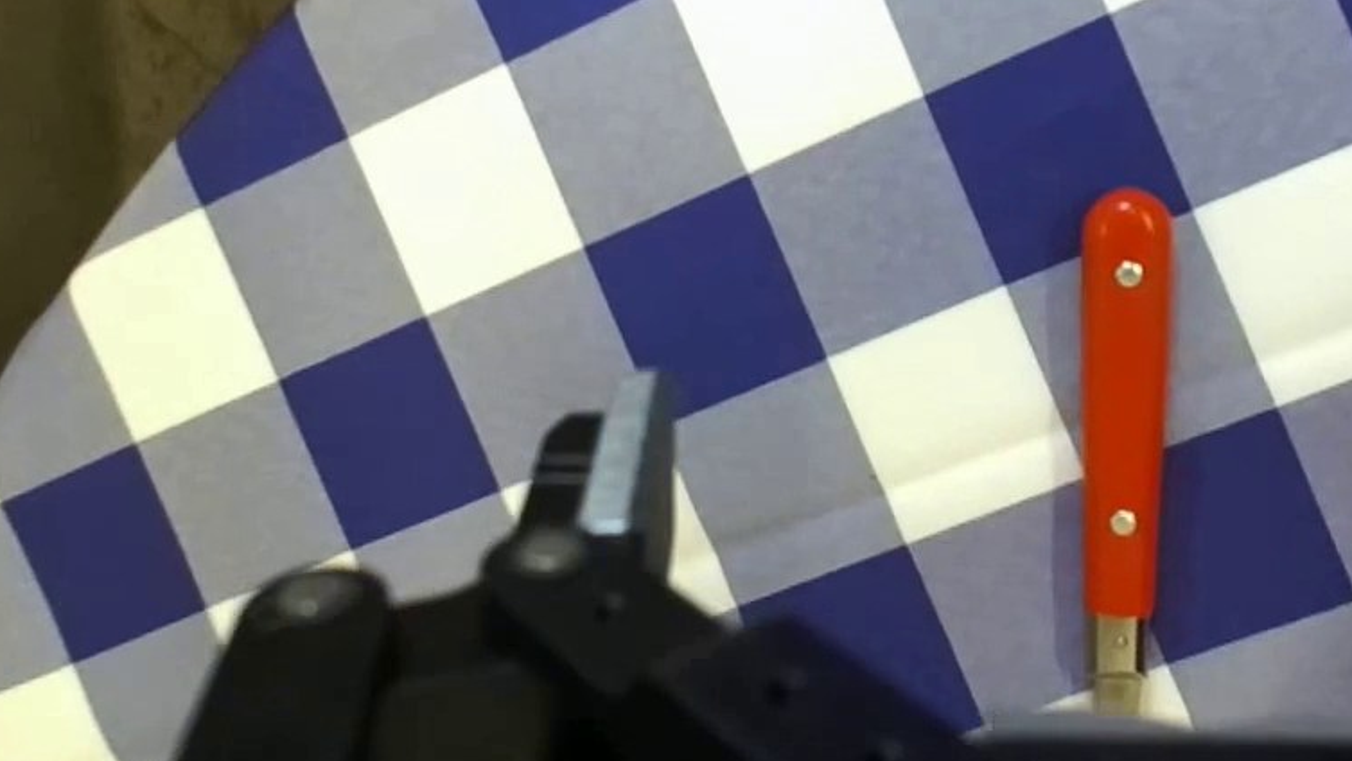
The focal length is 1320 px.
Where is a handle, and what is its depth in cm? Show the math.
Pixel: (1126, 228)
Opposite edges: (1127, 189), (1127, 616)
Size in the image = 616 - 189 = 427 px
Physical size ≈ 8.6 cm
Distance = focal length × physical size / size in the image = 1320 × 8.6 / 427 = 26.6 cm
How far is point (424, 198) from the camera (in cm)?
29.7
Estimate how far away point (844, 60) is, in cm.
27.8
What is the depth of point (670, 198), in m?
0.287
